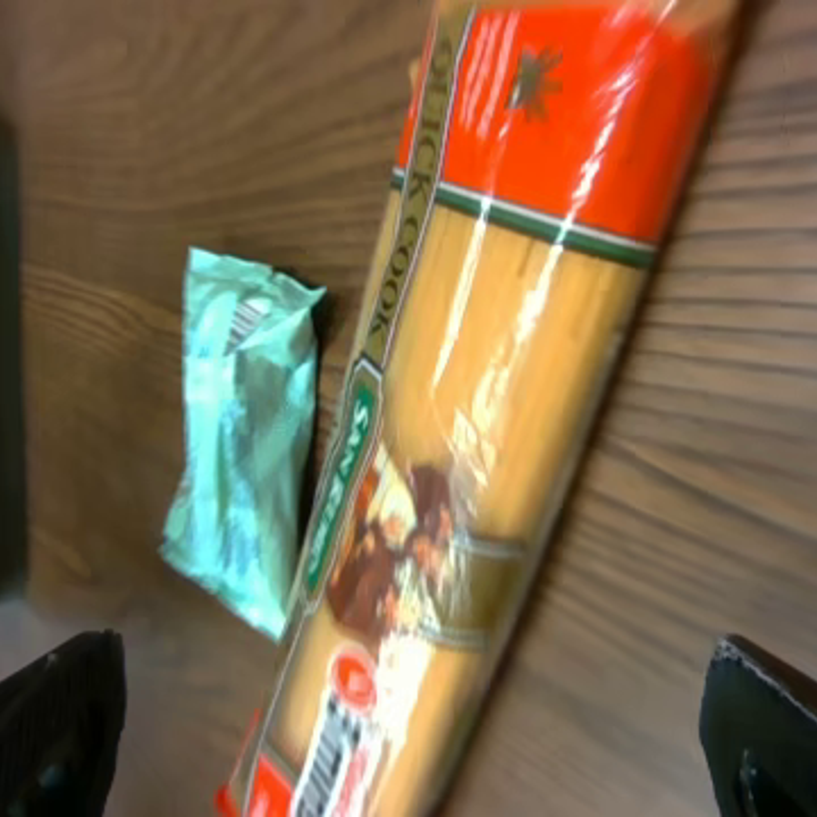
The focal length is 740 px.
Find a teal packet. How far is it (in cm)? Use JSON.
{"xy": [248, 377], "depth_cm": 25.5}
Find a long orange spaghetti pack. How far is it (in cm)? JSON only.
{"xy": [566, 89], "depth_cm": 15.9}
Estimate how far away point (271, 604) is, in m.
0.263
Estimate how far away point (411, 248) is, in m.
0.197
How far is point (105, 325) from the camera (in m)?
0.391
